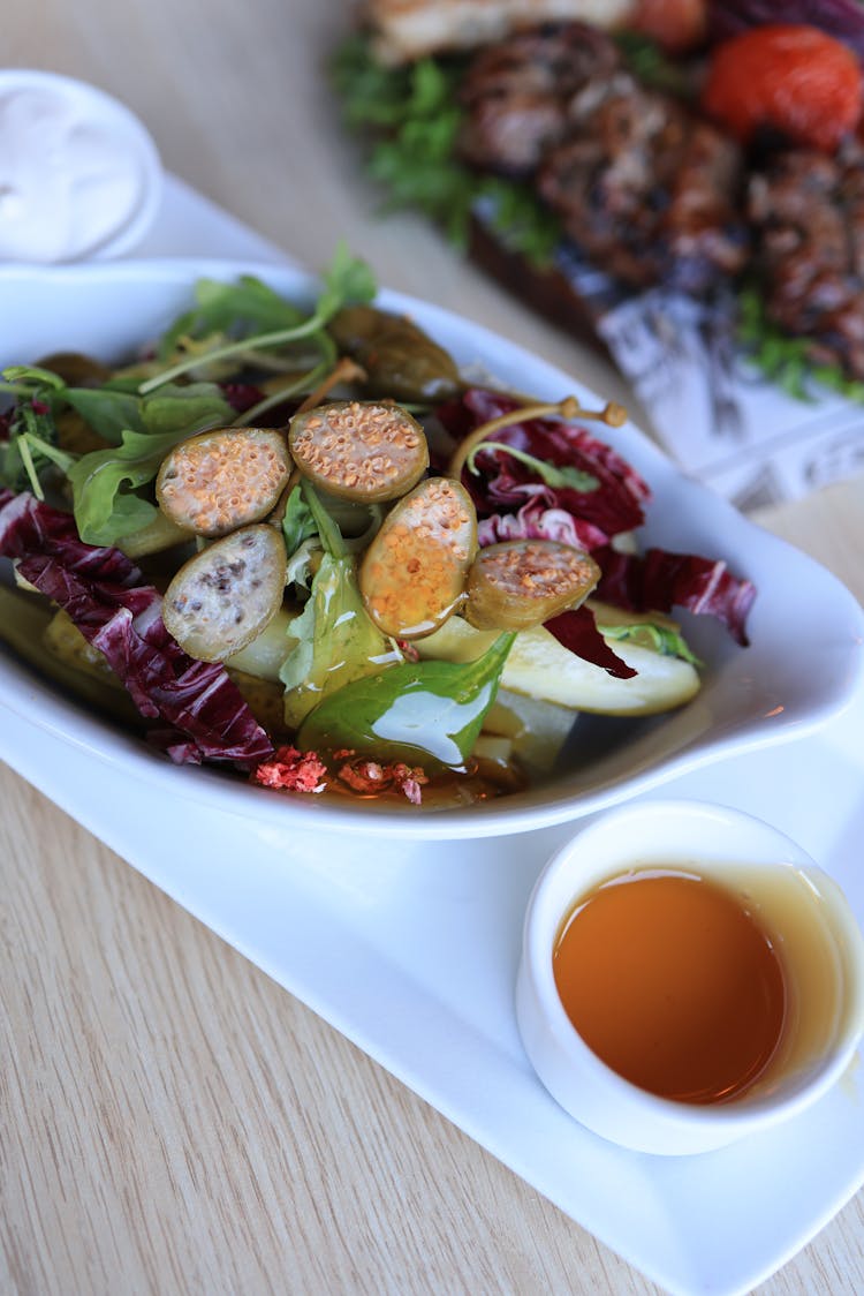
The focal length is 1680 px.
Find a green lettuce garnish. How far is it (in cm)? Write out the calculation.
Pixel: (331, 626)
Endpoints: (294, 728), (315, 491)
Size in pixels = √((315 − 294)² + (728 − 491)²) = 238 px
True size ≈ 4.9 cm
Distance = focal length × true size ÷ size in pixels = 1680 × 4.9 ÷ 238 = 34.6 cm
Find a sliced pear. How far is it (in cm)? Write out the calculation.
Pixel: (571, 670)
Endpoints: (416, 641), (694, 693)
Size in pixels = √((694 − 416)² + (693 − 641)²) = 283 px
True size ≈ 6.1 cm
Distance = focal length × true size ÷ size in pixels = 1680 × 6.1 ÷ 283 = 36.2 cm
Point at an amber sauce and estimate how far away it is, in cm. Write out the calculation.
Pixel: (673, 985)
Endpoints: (590, 895), (758, 1076)
Size in pixels = √((758 − 590)² + (1076 − 895)²) = 247 px
True size ≈ 5.1 cm
Distance = focal length × true size ÷ size in pixels = 1680 × 5.1 ÷ 247 = 34.7 cm
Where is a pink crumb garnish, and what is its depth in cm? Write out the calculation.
Pixel: (384, 777)
Endpoints: (339, 773), (427, 782)
Size in pixels = √((427 − 339)² + (782 − 773)²) = 88 px
True size ≈ 1.9 cm
Distance = focal length × true size ÷ size in pixels = 1680 × 1.9 ÷ 88 = 36.3 cm
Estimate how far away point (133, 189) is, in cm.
44.1
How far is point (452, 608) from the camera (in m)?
0.350
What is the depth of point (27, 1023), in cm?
36.6
